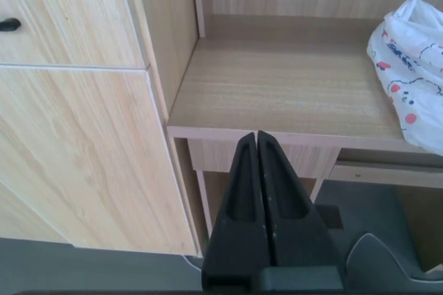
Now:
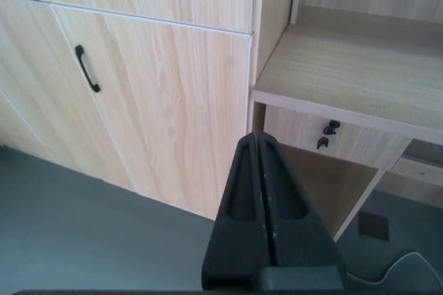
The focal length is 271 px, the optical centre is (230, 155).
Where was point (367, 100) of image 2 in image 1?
[290, 114]
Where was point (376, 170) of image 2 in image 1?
[315, 179]
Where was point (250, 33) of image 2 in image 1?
[144, 67]
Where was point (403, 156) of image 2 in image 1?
[337, 163]
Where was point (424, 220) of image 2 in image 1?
[369, 200]
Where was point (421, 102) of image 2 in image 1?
[342, 107]
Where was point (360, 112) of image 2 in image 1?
[285, 131]
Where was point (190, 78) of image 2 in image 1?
[91, 124]
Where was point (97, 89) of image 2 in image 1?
out of view
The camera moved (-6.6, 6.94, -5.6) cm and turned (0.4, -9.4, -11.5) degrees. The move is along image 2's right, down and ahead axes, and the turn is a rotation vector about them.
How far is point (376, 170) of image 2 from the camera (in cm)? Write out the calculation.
Match in image 1: (315, 179)
Lens distortion: small
Corrected for the turn = (315, 179) rotated by (-0.4, 9.4, 11.5) degrees = (359, 205)
Disparity in y = 205 − 170 = 35 px
Pixels from centre = 205 − 155 = 50 px
Depth = (focal length × move down − pixels from centre × move ahead) ÷ disparity = (271 × 6.94 − 50 × (-5.6)) ÷ 35 = (1880.74 − (-280)) ÷ 35 = 2160.74 ÷ 35 = 61.7 cm
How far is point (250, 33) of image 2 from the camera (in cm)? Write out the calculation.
Match in image 1: (144, 67)
Lens distortion: small
Corrected for the turn = (144, 67) rotated by (-0.4, 9.4, 11.5) degrees = (209, 61)
Disparity in x = 209 − 250 = -41 px
Pixels from centre = 209 − 230 = -21 px
Depth = (focal length × move right − pixels from centre × move ahead) ÷ disparity = (271 × (-6.6) − (-21) × (-5.6)) ÷ (-41) = (-1788.6 − 117.6) ÷ (-41) = -1906.2 ÷ (-41) = 46.5 cm
